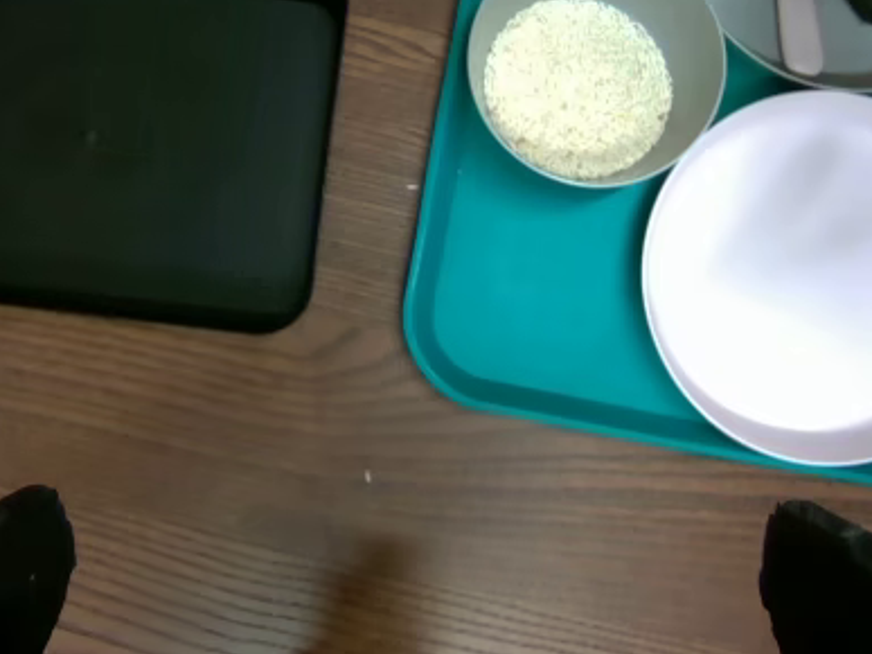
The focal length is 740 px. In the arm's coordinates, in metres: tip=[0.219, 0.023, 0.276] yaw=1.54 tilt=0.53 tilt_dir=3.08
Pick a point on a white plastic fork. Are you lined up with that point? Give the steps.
White plastic fork: pixel (801, 32)
Where the gripper would land: (404, 372)
Gap right in the image ≈ 0.208 m
Gap up in the image ≈ 0.180 m
Image right, in the arm's axes = (cos(yaw), sin(yaw)) = (cos(1.54), sin(1.54)) = (0.031, 1.000)
Image up, in the arm's axes = (-sin(yaw), cos(yaw)) = (-1.000, 0.031)
Move = gap right · image right + gap up · image up = 0.208 · (0.031, 1.000) + 0.180 · (-1.000, 0.031) = (-0.174, 0.214) m
Goal = tip + move = (0.219, 0.023) + (-0.174, 0.214) = (0.045, 0.237) m
Length of the move = √((-0.174)² + 0.214²) = 0.276 m
Lined up (within 0.02 m)? 0.276 ≥ 0.02, so no
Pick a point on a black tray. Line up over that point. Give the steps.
Black tray: pixel (52, 86)
Where the gripper would land: (404, 372)
Gap right in the image ≈ -0.189 m
Gap up in the image ≈ 0.148 m
Image right, in the arm's axes = (cos(yaw), sin(yaw)) = (cos(1.54), sin(1.54)) = (0.031, 1.000)
Image up, in the arm's axes = (-sin(yaw), cos(yaw)) = (-1.000, 0.031)
Move = gap right · image right + gap up · image up = -0.189 · (0.031, 1.000) + 0.148 · (-1.000, 0.031) = (-0.154, -0.184) m
Goal = tip + move = (0.219, 0.023) + (-0.154, -0.184) = (0.065, -0.161) m
Length of the move = √((-0.154)² + (-0.184)²) = 0.240 m
Lined up already (within 0.02 m)? 0.240 ≥ 0.02, so no
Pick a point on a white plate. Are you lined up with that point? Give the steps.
White plate: pixel (810, 359)
Where the gripper would land: (404, 372)
Gap right in the image ≈ 0.210 m
Gap up in the image ≈ 0.009 m
Image right, in the arm's axes = (cos(yaw), sin(yaw)) = (cos(1.54), sin(1.54)) = (0.031, 1.000)
Image up, in the arm's axes = (-sin(yaw), cos(yaw)) = (-1.000, 0.031)
Move = gap right · image right + gap up · image up = 0.210 · (0.031, 1.000) + 0.009 · (-1.000, 0.031) = (-0.002, 0.210) m
Goal = tip + move = (0.219, 0.023) + (-0.002, 0.210) = (0.217, 0.233) m
Length of the move = √((-0.002)² + 0.210²) = 0.210 m
Lined up (within 0.02 m)? 0.210 ≥ 0.02, so no
